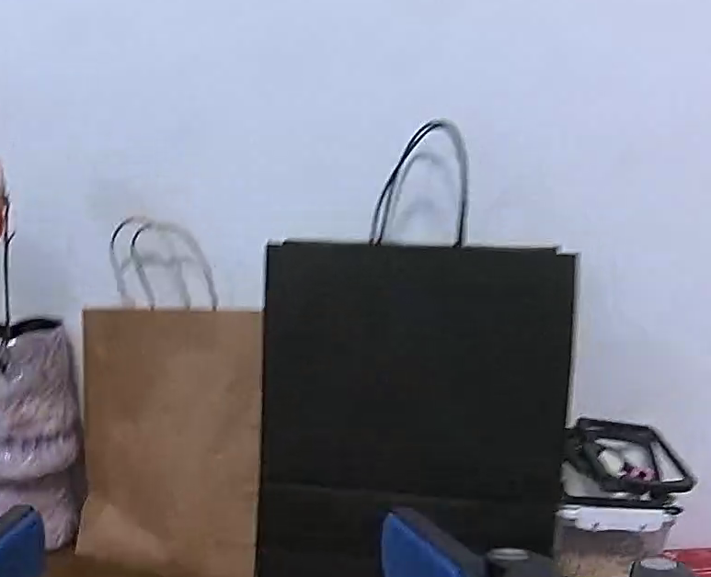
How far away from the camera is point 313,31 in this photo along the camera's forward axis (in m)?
0.62

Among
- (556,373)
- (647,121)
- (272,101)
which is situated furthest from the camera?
(272,101)

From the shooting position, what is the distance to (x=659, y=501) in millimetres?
510

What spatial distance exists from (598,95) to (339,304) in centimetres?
31.1

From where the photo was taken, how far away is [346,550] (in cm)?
55.0

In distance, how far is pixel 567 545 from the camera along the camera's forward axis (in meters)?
0.53

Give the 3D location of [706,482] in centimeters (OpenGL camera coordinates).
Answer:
(36.5, -18.1, -60.9)

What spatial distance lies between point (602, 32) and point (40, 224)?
0.61m

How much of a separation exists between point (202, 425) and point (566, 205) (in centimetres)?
39.0

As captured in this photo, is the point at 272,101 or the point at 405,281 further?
the point at 272,101

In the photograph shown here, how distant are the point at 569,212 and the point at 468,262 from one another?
0.15 m

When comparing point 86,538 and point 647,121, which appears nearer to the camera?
point 647,121

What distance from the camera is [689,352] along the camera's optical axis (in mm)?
599

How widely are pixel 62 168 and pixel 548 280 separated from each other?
1.641 ft

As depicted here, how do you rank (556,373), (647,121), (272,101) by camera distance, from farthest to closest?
(272,101) → (647,121) → (556,373)

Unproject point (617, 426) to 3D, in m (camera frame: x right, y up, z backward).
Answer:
(0.241, -0.117, -0.579)

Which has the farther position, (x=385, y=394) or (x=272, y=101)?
(x=272, y=101)

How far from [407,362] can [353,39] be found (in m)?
0.30

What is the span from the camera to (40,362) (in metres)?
0.61

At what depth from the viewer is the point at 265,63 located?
2.070 ft

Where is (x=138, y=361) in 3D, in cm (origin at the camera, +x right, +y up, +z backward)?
(-20.8, -7.0, -63.2)

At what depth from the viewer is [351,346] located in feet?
1.77

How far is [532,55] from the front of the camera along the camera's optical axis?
0.59 m
